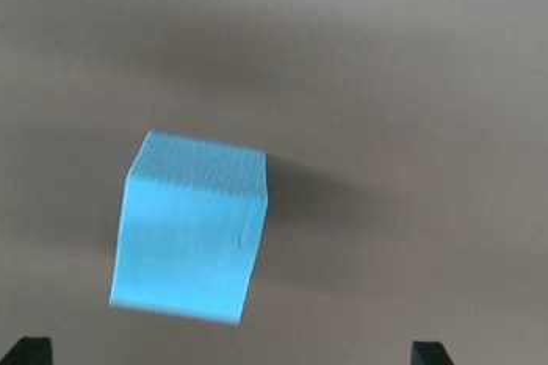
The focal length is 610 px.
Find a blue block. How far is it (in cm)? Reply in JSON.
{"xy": [196, 193], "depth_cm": 24.8}
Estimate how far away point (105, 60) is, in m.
0.290
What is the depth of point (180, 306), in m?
0.263
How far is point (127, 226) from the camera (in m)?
0.250
